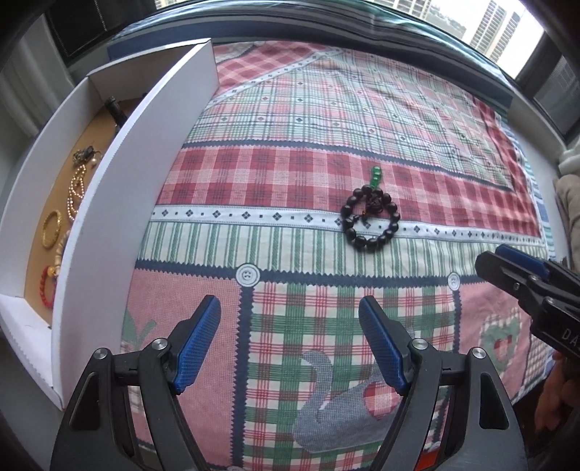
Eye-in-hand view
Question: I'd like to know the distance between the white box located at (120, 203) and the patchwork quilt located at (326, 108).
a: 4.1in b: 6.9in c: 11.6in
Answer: c: 11.6in

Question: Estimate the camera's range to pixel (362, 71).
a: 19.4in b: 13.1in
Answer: b: 13.1in

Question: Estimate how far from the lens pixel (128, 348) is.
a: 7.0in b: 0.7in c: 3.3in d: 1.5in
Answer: a: 7.0in

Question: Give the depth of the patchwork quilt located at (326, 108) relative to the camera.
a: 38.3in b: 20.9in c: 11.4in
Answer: c: 11.4in

